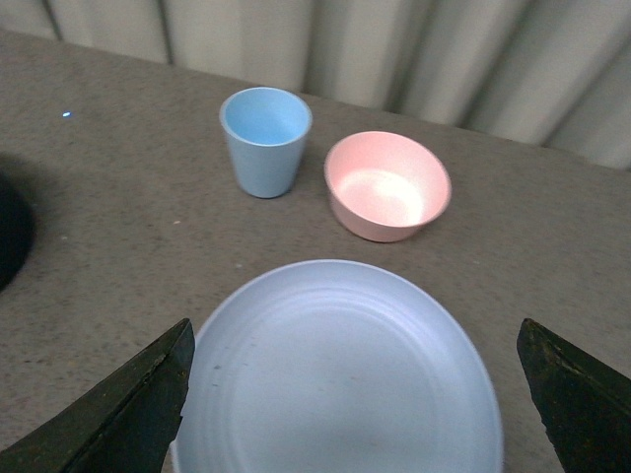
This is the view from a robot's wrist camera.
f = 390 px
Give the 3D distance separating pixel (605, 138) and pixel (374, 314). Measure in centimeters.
39.9 centimeters
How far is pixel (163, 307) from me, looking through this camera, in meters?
0.316 meters
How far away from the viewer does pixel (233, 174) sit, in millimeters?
402 millimeters
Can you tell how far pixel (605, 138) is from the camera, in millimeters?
483 millimeters
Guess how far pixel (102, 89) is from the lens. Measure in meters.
0.452 meters
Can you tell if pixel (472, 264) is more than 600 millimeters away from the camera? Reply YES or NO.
NO
